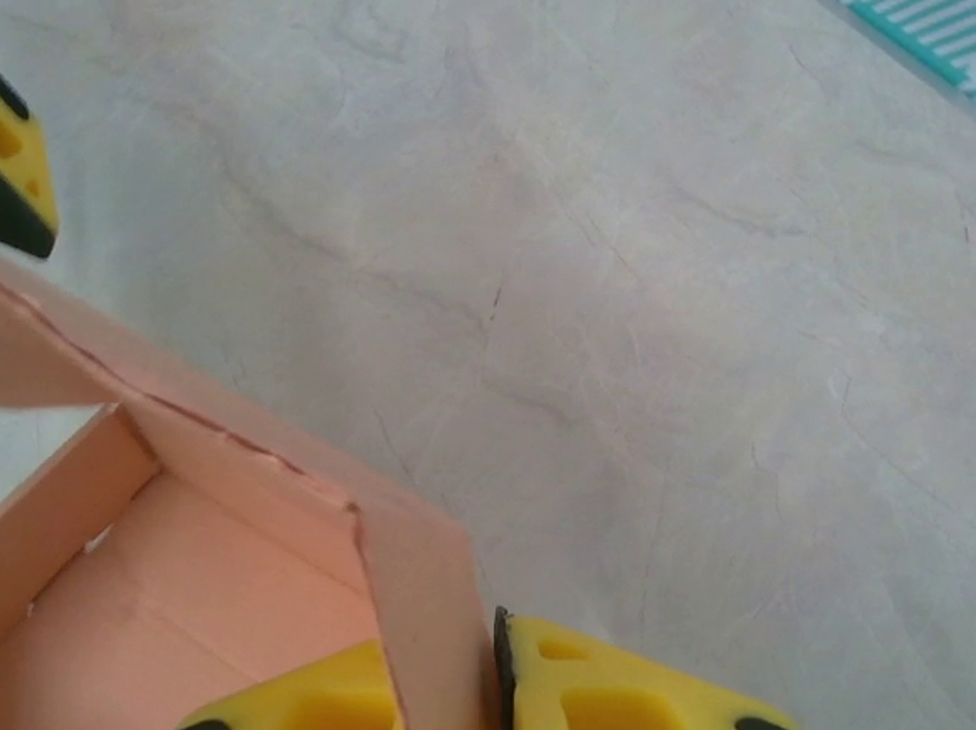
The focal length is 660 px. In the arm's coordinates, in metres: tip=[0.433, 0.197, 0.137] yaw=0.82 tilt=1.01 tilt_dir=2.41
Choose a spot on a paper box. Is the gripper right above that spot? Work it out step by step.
Paper box: pixel (252, 552)
Where the gripper would land: (481, 653)
Offset right in the picture ≈ -0.081 m
Offset up in the picture ≈ 0.056 m
Picture right, in the arm's axes = (cos(yaw), sin(yaw)) = (cos(0.82), sin(0.82)) = (0.682, 0.731)
Picture up, in the arm's axes = (-sin(yaw), cos(yaw)) = (-0.731, 0.682)
Move = offset right · picture right + offset up · picture up = -0.081 · (0.682, 0.731) + 0.056 · (-0.731, 0.682) = (-0.096, -0.021) m
Goal = tip + move = (0.433, 0.197) + (-0.096, -0.021) = (0.337, 0.176) m
Length of the move = √((-0.096)² + (-0.021)²) = 0.098 m
Lined up (within 0.02 m)? 0.098 ≥ 0.02, so no
